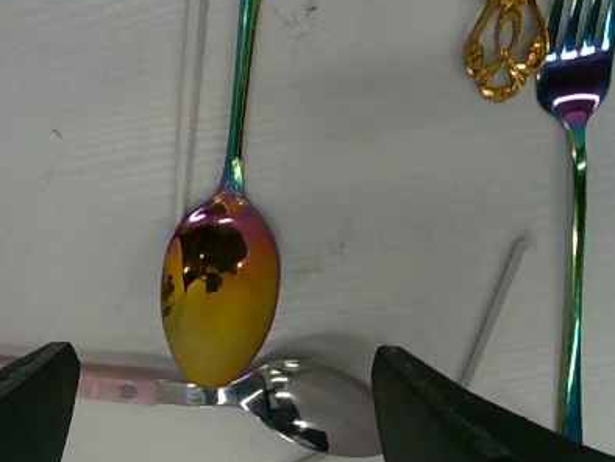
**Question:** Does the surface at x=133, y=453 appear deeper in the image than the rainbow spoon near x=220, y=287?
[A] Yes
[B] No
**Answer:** A

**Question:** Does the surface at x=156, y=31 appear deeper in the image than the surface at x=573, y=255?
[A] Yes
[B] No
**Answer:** B

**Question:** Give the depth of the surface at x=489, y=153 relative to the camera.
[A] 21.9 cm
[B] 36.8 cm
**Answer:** A

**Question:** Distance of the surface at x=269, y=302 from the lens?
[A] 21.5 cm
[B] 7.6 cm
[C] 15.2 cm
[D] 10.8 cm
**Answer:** A

